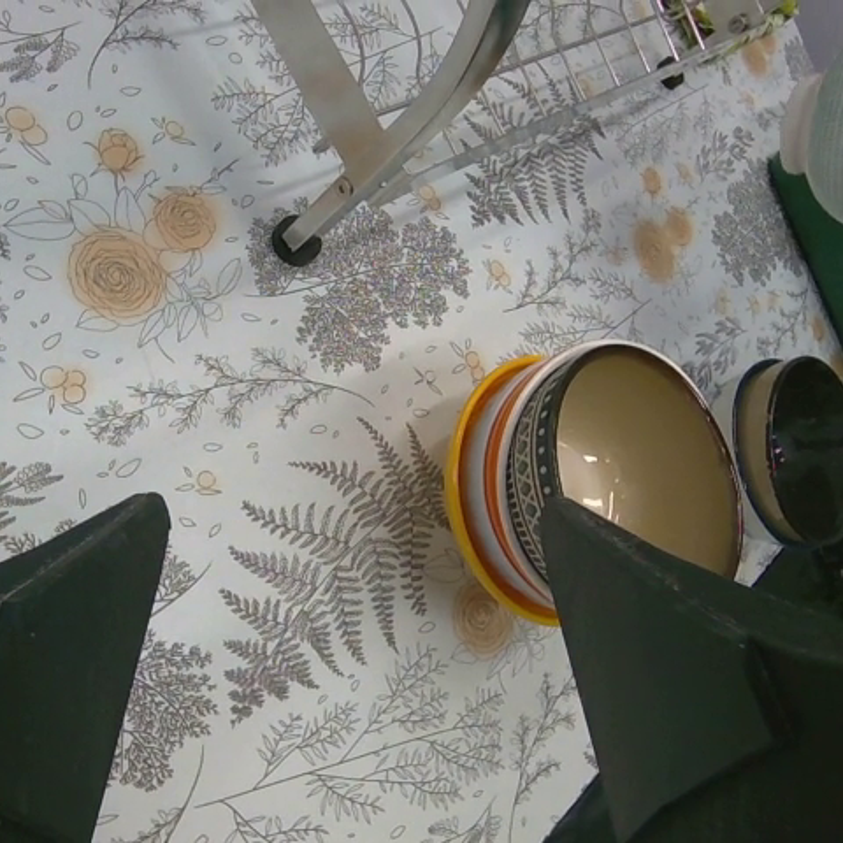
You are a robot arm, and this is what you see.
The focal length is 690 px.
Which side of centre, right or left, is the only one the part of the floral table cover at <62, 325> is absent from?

right

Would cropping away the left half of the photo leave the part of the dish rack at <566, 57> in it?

yes

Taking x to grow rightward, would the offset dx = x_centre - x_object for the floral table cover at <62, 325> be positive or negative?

positive

